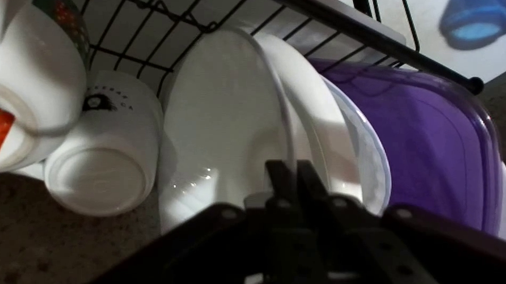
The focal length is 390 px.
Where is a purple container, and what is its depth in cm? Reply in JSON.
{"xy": [429, 119], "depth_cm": 27.1}
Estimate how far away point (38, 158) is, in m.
0.239
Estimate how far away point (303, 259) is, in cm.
9.2
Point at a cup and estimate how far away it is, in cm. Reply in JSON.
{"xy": [98, 172], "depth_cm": 27.6}
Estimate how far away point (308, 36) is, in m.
0.245
